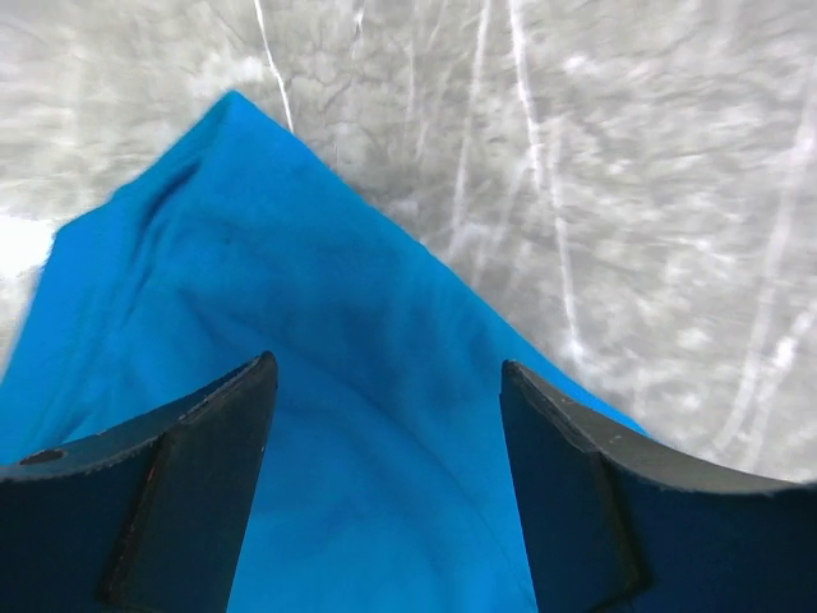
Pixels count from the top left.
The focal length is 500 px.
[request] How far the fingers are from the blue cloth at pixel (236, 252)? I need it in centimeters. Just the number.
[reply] 6.2
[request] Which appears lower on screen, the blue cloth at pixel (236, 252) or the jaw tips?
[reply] the jaw tips
